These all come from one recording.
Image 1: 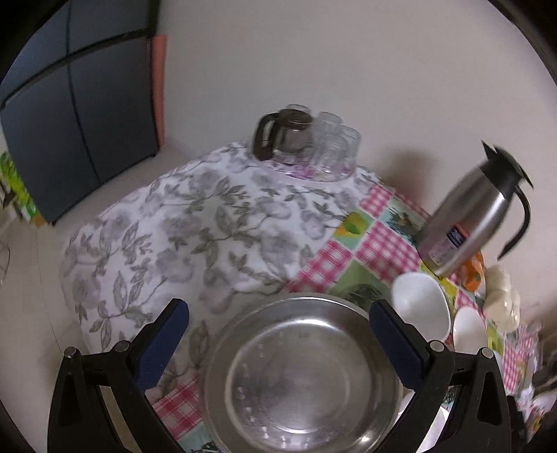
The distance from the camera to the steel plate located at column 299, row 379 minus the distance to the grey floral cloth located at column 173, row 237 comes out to -9 cm.
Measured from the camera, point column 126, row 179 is 98 cm away.
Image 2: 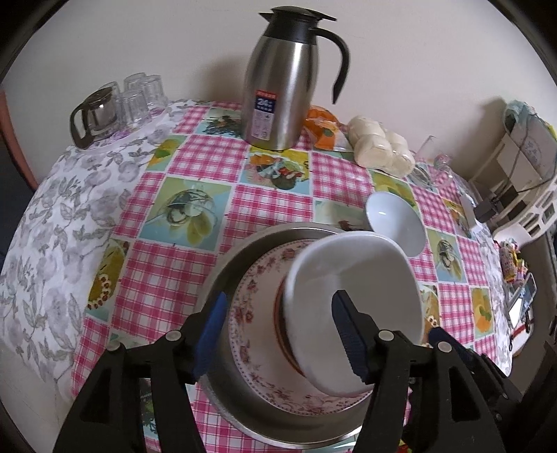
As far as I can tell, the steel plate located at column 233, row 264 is 19 cm from the camera.
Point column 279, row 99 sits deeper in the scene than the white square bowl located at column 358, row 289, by 11 cm.
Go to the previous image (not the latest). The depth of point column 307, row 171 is 45 cm.
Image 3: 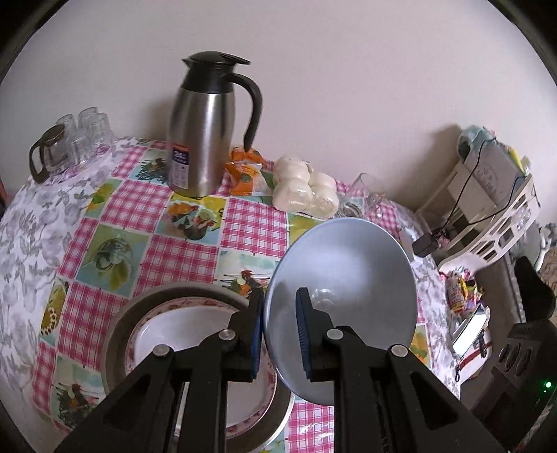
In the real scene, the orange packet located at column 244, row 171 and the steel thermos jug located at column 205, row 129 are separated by 14 cm, point to point.
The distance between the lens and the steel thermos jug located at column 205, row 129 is 30 cm.
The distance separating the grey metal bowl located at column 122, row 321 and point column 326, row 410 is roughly 31 cm.
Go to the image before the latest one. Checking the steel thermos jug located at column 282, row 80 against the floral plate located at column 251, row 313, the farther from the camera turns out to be the steel thermos jug.
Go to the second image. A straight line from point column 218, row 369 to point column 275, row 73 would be 38 cm long.
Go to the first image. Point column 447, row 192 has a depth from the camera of 41 cm.
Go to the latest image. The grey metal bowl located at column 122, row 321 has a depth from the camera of 18 cm.
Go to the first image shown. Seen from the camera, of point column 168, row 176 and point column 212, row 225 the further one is point column 168, row 176.
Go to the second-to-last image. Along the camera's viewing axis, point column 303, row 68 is 25 cm out.
